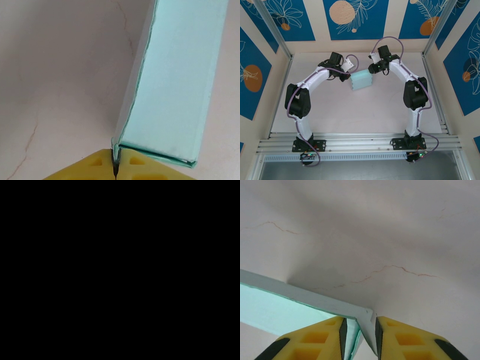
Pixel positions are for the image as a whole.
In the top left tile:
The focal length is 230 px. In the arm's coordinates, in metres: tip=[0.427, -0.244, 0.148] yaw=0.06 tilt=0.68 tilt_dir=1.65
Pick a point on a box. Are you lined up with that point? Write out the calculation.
Box: at (183, 54)
Spot straight below the gripper: (119, 145)
Offset right in the image ≈ 0.032 m
Offset up in the image ≈ 0.048 m
Image right, in the arm's axes = (cos(yaw), sin(yaw)) = (cos(0.06), sin(0.06)) = (0.998, 0.060)
Image up, in the arm's axes = (-sin(yaw), cos(yaw)) = (-0.060, 0.998)
Move = offset right * image right + offset up * image up = 0.032 * (0.998, 0.060) + 0.048 * (-0.060, 0.998) = (0.029, 0.050) m
Goal = tip + move = (0.427, -0.244) + (0.029, 0.050) = (0.456, -0.194) m
Distance to move = sqrt(0.029^2 + 0.050^2) = 0.058 m
Lined up (within 0.02 m)? 0.058 >= 0.02, so no
